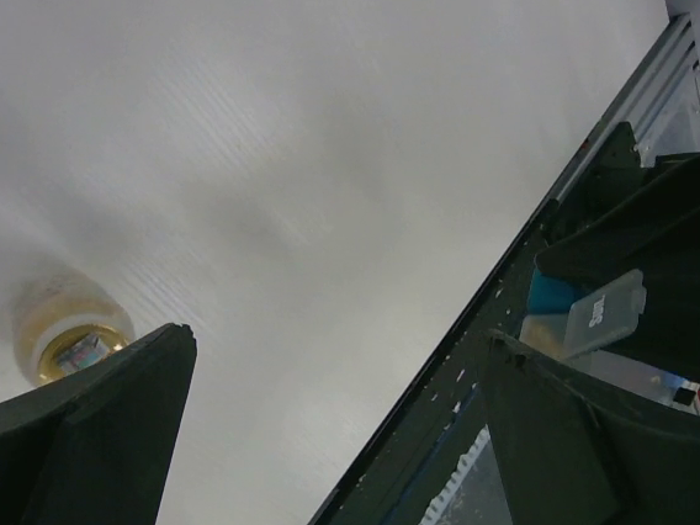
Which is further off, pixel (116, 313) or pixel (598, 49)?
Pixel (598, 49).
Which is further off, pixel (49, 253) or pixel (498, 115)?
Pixel (498, 115).
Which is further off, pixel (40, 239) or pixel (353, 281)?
Pixel (353, 281).
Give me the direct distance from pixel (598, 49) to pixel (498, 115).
7.5 in.
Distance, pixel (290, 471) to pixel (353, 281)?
6.2 in.
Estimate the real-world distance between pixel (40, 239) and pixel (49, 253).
0.3 in.
